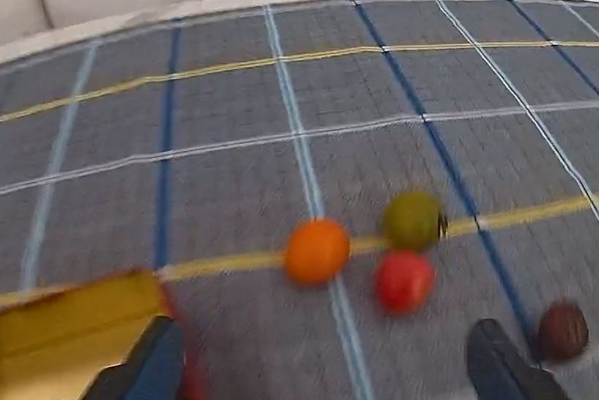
Q1. If someone looks at a mirrored copy of this photo, which side, right or left, should they search for the green fruit at 413,219?
A1. Left.

Q2. Suppose a fan blew on the red fruit at 405,276 from the side that faces the centre of the picture. Which way would it get pushed, right or left?
A2. Right.

Q3. Counting pixel columns from the left edge, does the red fruit at 405,276 come after the middle column?
A3. Yes.

